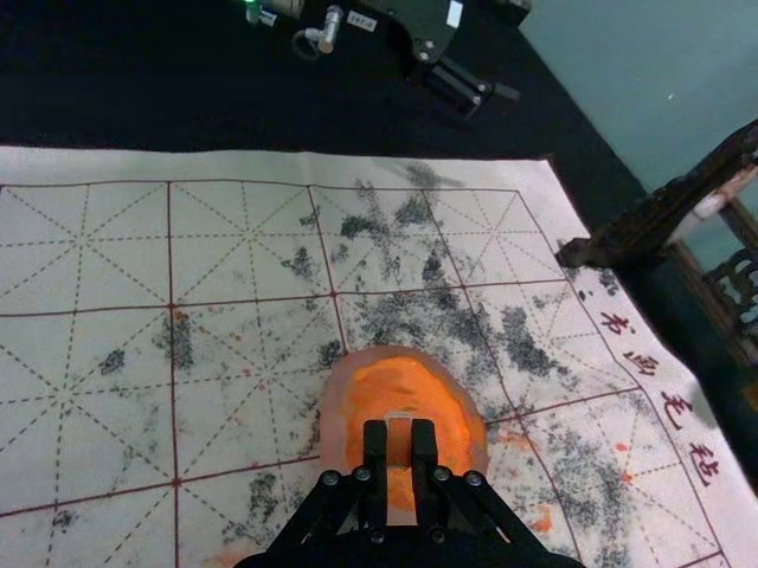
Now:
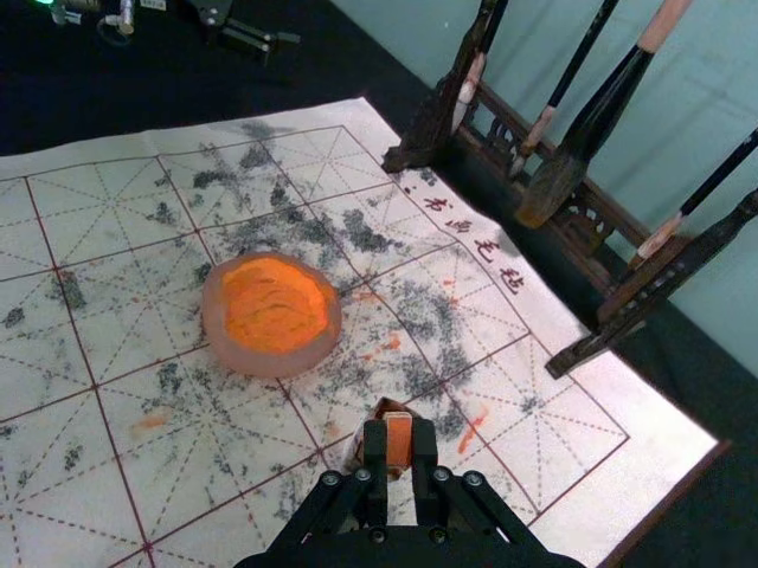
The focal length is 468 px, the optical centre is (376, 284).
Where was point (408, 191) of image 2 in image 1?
[582, 296]
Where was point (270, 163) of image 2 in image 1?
[429, 222]
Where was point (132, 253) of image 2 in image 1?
[256, 306]
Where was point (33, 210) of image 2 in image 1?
[166, 225]
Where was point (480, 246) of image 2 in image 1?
[667, 402]
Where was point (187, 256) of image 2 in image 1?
[316, 325]
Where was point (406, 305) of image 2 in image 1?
[566, 469]
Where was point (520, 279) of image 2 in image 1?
[714, 465]
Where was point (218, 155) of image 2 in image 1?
[374, 199]
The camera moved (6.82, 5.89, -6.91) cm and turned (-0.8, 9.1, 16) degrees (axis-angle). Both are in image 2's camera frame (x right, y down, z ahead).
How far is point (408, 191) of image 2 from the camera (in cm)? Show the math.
Match in image 1: (582, 296)
Lens distortion: small
Without the rotation = (582, 296) rotated by (0.8, -9.1, -16) degrees = (494, 245)
Disparity in x = 494 - 408 = 86 px
Pixels from centre = 494 - 376 = 118 px
Depth = (focal length × move right - pixels from centre × move ahead) / disparity = (468 × 6.82 - 118 × (-6.91)) / 86 = (3191.76 - (-815.38)) / 86 = 4007.14 / 86 = 46.6 cm
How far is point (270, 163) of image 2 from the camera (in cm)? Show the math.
Match in image 1: (429, 222)
Lens distortion: small
Without the rotation = (429, 222) rotated by (0.8, -9.1, -16) degrees = (335, 214)
Disparity in x = 335 - 270 = 65 px
Pixels from centre = 335 - 376 = -41 px
Depth = (focal length × move right - pixels from centre × move ahead) / disparity = (468 × 6.82 - (-41) × (-6.91)) / 65 = (3191.76 - 283.31) / 65 = 2908.45 / 65 = 44.7 cm
